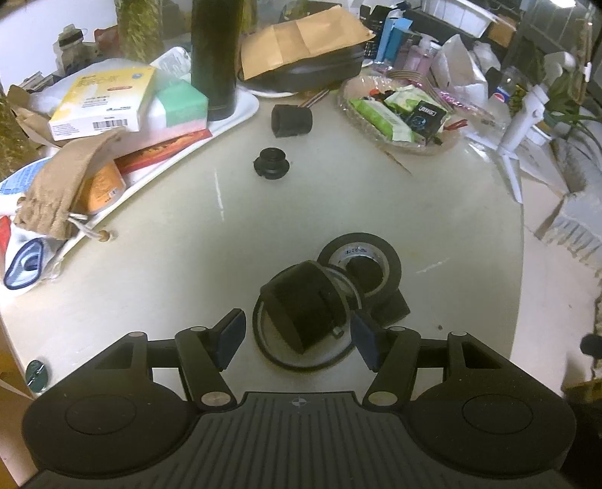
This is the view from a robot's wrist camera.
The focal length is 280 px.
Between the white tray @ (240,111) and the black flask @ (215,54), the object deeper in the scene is the white tray.
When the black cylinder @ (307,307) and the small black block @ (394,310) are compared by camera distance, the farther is the small black block.
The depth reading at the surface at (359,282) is 0.237m.
